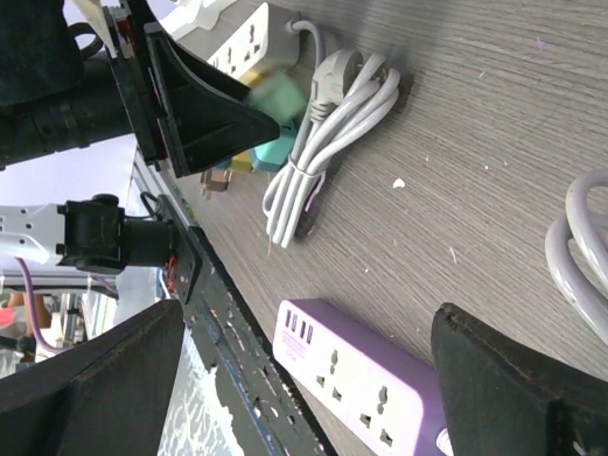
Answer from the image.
If you stretched a string from the spot at pixel 193,407 straight to the spot at pixel 396,372, how long would it be? Answer: Best guess: 39.3 cm.
Is the spot at pixel 30,413 or is the spot at pixel 396,372 the farther one from the camera? Answer: The spot at pixel 396,372, by depth.
Tell me how far into the scene the spot at pixel 388,218 sits, measured from the camera. Answer: Roughly 32.8 cm from the viewpoint.
Estimate the distance between the camera and the spot at pixel 193,407. Answer: Its depth is about 59.4 cm.
Looking at this photo, is the spot at pixel 322,82 or the spot at pixel 529,99 farther from where the picture was taken? Answer: I think the spot at pixel 322,82.
Is distance camera to the spot at pixel 339,258 smaller than 53 cm? (yes/no) Answer: Yes.
